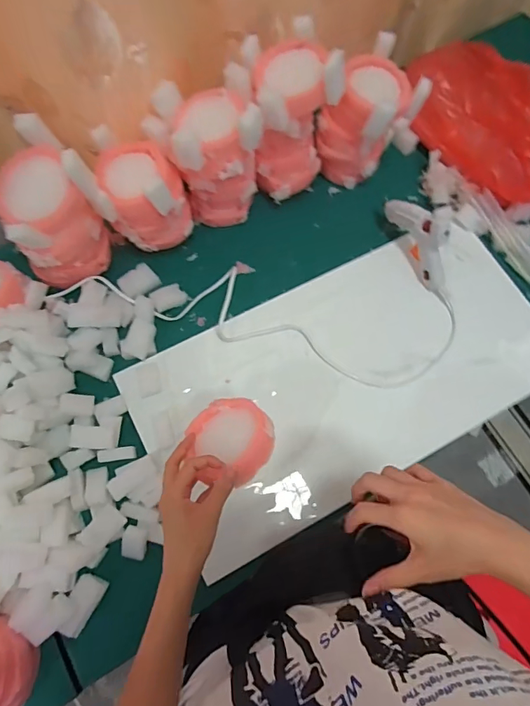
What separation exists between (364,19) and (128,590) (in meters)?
0.846

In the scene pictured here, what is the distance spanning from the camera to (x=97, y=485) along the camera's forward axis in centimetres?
55.2

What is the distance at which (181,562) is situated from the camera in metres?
0.393

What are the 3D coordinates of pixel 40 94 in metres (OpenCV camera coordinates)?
(-0.286, -0.330, 0.562)

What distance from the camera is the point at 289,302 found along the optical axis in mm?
647

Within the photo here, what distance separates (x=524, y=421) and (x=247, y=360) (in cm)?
113.6

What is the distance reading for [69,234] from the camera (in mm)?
540

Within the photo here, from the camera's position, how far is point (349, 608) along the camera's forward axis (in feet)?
1.107

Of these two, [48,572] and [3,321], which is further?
[3,321]

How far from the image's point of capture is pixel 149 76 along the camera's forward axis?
554 millimetres

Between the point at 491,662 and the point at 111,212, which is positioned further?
the point at 111,212

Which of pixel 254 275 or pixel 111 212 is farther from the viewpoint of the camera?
pixel 254 275

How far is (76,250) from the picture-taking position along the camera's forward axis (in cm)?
56.5

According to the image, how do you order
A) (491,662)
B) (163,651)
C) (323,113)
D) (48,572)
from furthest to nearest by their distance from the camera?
1. (323,113)
2. (48,572)
3. (163,651)
4. (491,662)

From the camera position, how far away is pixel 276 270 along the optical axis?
2.305 feet

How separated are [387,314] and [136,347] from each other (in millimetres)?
362

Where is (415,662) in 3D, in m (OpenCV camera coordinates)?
(0.084, 0.174, 0.248)

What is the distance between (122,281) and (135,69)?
0.883 feet

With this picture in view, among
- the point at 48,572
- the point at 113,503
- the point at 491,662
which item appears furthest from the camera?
the point at 113,503

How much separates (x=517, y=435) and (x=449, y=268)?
3.070 ft

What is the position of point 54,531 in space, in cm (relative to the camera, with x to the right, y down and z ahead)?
(-24.3, 20.7, 51.1)

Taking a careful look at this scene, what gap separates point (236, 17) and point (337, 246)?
0.351 meters

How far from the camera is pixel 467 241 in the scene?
2.285 ft
